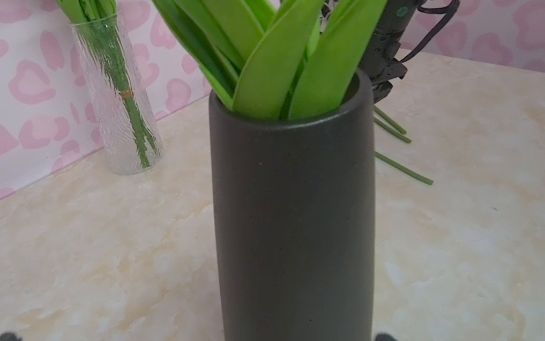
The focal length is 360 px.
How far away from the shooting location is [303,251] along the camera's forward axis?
163 mm

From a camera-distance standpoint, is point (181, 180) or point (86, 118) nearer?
point (181, 180)

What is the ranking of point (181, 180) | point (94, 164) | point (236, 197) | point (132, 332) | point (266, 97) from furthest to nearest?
point (94, 164)
point (181, 180)
point (132, 332)
point (236, 197)
point (266, 97)

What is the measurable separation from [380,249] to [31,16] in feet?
1.659

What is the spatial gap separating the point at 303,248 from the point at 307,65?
73 mm

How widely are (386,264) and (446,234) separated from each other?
0.068m

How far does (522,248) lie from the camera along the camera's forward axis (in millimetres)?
371

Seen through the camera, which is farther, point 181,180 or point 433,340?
point 181,180

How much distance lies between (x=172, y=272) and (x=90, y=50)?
0.866 ft

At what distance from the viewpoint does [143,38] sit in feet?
1.836

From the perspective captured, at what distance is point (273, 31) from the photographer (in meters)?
0.108

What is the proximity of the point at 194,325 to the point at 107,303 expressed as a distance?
90 millimetres

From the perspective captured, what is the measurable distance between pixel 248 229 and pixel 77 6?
0.346m

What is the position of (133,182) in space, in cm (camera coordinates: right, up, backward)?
(-19.3, -1.5, -46.7)

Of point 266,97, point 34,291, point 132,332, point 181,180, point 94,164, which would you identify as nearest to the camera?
point 266,97

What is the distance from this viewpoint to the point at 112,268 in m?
0.356

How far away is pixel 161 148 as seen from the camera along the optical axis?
503 mm

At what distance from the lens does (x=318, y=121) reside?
13.6cm

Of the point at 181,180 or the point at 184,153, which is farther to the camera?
the point at 184,153

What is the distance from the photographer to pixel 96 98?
42.7cm

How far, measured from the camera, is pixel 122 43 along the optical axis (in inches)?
16.33

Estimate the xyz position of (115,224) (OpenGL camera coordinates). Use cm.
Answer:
(-18.9, -6.2, -40.5)

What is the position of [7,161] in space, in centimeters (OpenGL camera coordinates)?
(-39.6, 1.1, -46.6)
